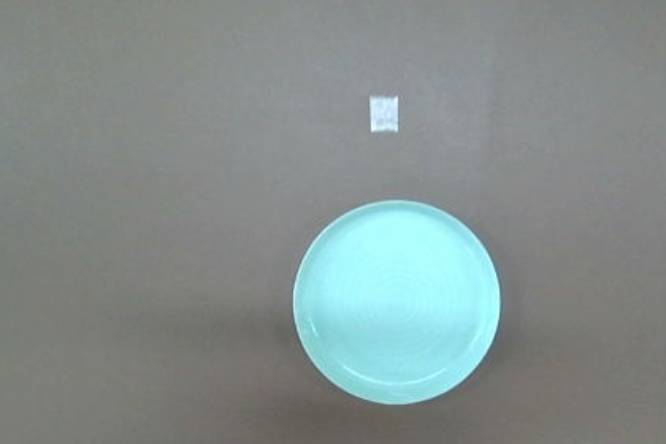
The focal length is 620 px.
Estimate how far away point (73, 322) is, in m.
0.567
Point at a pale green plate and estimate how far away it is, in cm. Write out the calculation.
Location: (395, 284)
Edges: (294, 302), (498, 302)
Span in the image = 498 − 294 = 204 px
Real span ≈ 18.5 cm
Depth = focal length × real span ÷ span in the image = 620 × 18.5 ÷ 204 = 56.2 cm
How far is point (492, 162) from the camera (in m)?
0.542
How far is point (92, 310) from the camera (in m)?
0.565
